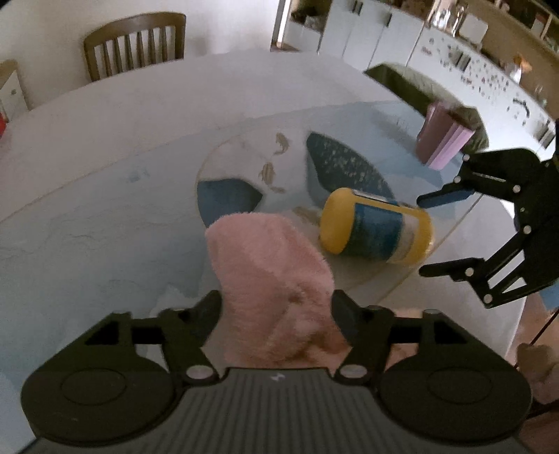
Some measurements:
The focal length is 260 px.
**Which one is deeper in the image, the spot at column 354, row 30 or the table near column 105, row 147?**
the spot at column 354, row 30

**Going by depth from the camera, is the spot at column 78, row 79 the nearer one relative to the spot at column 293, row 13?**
yes

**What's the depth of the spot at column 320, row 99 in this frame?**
44.2 cm

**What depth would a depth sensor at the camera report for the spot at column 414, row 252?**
21.8 cm

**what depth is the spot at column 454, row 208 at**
34.8 cm

